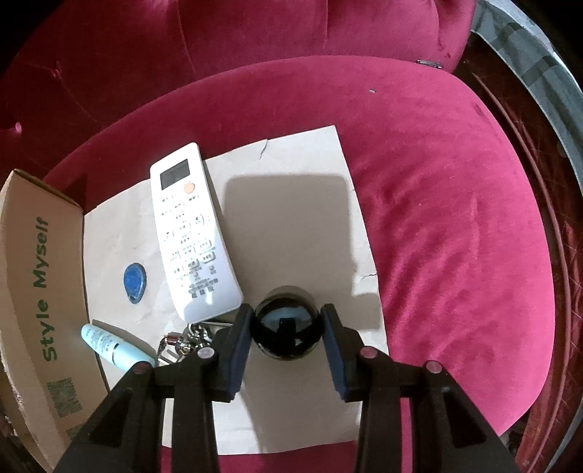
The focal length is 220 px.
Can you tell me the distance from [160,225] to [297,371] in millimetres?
140

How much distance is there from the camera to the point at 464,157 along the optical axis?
6.28 inches

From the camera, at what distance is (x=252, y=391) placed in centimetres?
13.5

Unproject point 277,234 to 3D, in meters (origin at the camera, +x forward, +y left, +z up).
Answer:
(0.151, 0.007, 0.012)

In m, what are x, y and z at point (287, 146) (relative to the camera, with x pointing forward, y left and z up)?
(0.156, 0.000, 0.080)

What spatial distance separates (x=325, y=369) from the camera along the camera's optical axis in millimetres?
137

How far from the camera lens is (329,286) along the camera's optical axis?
0.145 meters

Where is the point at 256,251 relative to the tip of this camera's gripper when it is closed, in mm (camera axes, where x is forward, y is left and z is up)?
(21, 22, 37)

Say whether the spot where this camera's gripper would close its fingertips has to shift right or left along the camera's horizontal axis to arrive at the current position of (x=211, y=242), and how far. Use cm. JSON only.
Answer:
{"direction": "left", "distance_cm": 4.8}

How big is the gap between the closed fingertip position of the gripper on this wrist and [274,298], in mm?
23

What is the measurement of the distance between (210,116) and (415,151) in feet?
0.638

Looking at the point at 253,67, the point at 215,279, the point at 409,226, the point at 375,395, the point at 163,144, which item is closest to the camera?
the point at 375,395

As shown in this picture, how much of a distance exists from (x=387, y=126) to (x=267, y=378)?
0.230m

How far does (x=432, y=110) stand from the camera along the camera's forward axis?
0.560ft

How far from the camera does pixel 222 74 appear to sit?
20.5 cm

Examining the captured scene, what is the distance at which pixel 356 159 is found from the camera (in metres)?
0.161

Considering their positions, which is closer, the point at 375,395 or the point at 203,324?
the point at 375,395

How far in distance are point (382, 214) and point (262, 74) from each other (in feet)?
0.664

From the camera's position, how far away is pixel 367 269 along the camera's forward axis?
14.5 centimetres

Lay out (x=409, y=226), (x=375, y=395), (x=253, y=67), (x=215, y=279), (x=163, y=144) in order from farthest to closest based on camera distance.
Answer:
(x=253, y=67), (x=163, y=144), (x=409, y=226), (x=215, y=279), (x=375, y=395)

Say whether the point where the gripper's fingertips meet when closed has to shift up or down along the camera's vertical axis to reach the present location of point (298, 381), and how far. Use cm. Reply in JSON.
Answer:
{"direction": "down", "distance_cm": 5.3}

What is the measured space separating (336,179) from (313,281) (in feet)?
0.241

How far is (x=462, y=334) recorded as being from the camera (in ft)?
0.452

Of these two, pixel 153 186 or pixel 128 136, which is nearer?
pixel 153 186

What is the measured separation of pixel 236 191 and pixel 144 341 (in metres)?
0.142

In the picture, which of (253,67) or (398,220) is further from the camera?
(253,67)

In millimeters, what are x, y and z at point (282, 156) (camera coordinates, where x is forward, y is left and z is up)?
(155, 4, 70)
